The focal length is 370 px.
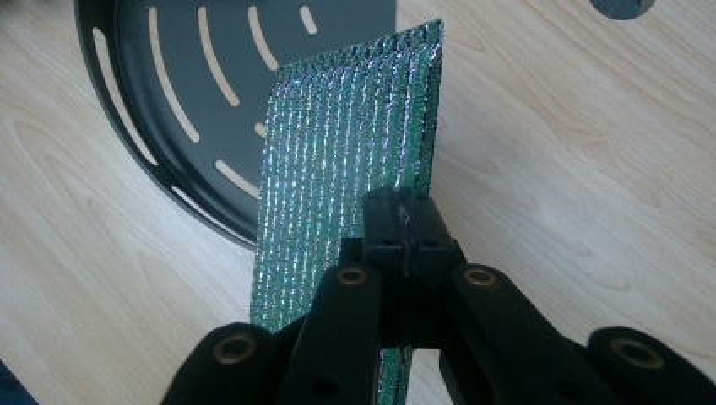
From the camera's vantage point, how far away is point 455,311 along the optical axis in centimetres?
6.8

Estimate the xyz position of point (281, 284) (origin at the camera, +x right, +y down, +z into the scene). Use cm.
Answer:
(-3.6, 3.8, 17.1)

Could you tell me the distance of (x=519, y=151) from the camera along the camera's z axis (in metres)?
0.262

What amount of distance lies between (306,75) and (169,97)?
0.556 feet

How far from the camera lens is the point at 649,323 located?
9.74 inches

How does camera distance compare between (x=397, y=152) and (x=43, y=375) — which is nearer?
(x=397, y=152)

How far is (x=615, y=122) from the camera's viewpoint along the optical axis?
261 mm

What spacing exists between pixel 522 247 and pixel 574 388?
226mm

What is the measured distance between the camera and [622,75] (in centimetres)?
26.3

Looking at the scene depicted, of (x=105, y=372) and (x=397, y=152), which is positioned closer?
(x=397, y=152)

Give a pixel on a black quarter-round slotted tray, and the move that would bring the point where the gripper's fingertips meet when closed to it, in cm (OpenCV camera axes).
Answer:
(169, 108), offset (-15.3, -7.8, 16.8)

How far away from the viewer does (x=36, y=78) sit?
0.290 m

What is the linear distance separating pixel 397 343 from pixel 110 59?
12.09 inches

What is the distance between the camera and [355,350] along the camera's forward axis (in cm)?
5.4

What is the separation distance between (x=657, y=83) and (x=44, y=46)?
46.9 centimetres

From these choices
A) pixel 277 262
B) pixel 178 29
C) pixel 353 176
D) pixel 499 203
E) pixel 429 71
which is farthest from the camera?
pixel 178 29

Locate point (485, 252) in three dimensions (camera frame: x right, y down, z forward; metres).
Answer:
(0.090, 0.035, 0.257)

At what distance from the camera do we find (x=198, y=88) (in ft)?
0.921
